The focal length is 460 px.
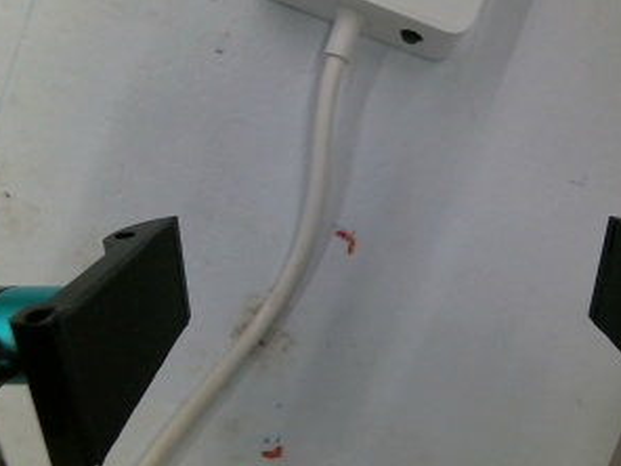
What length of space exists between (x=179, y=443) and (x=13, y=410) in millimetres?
70

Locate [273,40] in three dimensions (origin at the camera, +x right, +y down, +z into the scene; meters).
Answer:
(-0.015, -0.079, 0.188)

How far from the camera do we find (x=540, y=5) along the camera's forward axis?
0.597 ft

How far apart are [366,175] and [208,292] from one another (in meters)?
0.082

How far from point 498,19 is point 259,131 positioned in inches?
4.33

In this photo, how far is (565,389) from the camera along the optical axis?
19.1cm

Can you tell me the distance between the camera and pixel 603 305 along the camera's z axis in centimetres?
9.9

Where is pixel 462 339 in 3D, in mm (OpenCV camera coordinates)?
(65, 46, 191)

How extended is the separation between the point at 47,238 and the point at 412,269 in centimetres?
15.2

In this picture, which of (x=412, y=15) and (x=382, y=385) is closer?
(x=412, y=15)

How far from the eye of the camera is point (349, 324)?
193 millimetres

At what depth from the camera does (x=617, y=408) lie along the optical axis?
7.48 inches

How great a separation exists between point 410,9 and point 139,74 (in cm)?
11.1

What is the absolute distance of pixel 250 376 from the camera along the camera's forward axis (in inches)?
7.70

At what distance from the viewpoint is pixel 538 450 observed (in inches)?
7.57

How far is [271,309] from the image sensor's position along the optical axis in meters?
0.190

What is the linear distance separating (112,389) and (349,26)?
0.479 ft

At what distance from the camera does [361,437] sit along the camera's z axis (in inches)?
7.68

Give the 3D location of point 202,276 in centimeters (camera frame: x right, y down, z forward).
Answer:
(-4.5, 1.8, 19.4)

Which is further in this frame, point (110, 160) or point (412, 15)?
point (110, 160)
